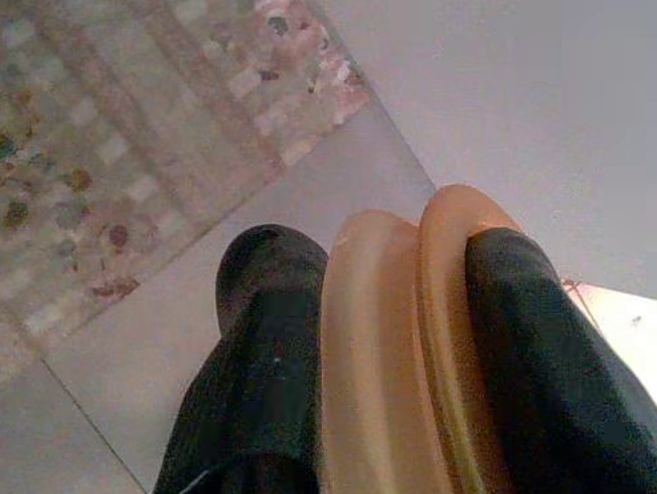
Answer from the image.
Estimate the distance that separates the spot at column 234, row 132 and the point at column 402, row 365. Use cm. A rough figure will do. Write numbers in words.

Sixty-three centimetres.

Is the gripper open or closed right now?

Partly open, around an object

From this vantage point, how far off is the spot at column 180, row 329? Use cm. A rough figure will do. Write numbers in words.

Sixty-eight centimetres.

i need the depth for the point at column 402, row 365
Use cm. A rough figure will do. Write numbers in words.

Seven centimetres.

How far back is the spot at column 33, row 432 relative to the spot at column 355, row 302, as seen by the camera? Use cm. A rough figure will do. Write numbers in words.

Sixty centimetres.

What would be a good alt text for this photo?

Two dark gripper fingers on either side of a smooth, tan-orange rounded object, above a pale tiled surface.

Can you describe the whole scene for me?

Two black fingers reach up from the bottom of the view with a smooth, ridged, orange-tan object between them. Behind them is a pale tiled surface, with a faded floral and striped patterned area at the upper left. A plain light grey surface fills the upper right, and there is a bright patch at the right edge.

